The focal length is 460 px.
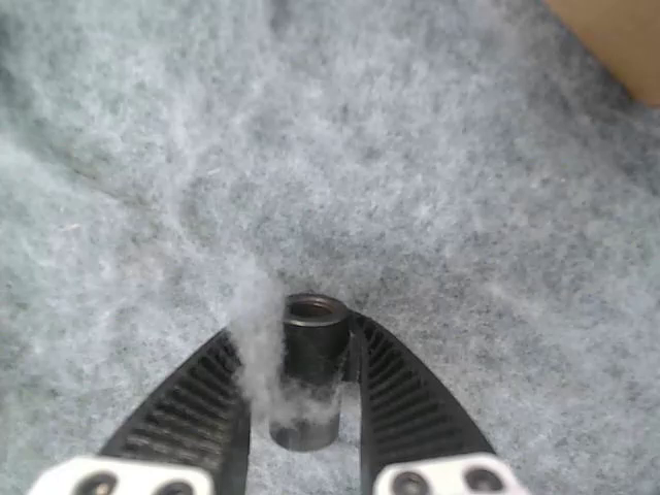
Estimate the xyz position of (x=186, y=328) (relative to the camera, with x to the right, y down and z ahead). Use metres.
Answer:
(-0.040, 0.021, 0.122)

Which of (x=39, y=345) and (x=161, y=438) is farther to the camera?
(x=39, y=345)

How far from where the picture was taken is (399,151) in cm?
11.1

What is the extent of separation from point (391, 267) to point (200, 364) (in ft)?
0.169

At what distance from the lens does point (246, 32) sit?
104 millimetres

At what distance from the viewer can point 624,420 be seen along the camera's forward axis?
135mm

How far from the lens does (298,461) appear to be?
13.5cm

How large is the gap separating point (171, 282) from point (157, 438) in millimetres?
45

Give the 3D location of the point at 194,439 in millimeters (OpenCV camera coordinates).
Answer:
(-26, 34, 83)

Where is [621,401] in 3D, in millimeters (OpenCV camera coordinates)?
(80, 44, 133)

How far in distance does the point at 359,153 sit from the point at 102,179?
61mm

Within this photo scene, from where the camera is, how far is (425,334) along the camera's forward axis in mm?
126

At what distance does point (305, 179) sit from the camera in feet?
0.370

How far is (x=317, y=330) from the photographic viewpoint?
0.106m

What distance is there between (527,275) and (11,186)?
129mm

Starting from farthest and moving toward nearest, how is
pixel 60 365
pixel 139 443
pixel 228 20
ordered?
1. pixel 60 365
2. pixel 228 20
3. pixel 139 443

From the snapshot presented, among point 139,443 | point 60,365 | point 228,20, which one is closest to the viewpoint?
point 139,443

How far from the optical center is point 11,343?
121 millimetres

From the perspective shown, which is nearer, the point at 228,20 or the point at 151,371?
the point at 228,20

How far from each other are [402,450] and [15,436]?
11.3cm

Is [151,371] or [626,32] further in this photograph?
[151,371]

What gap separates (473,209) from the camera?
116mm
